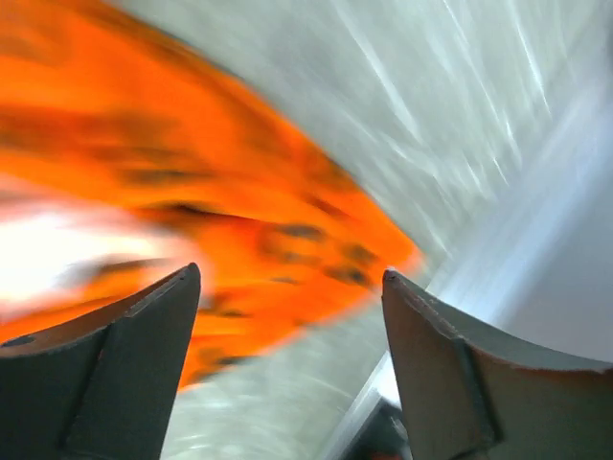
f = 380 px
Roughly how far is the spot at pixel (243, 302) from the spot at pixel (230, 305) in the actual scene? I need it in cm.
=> 1.1 centimetres
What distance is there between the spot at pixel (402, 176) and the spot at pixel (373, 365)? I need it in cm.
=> 19.0 centimetres
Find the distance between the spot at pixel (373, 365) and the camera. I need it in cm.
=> 37.7 centimetres
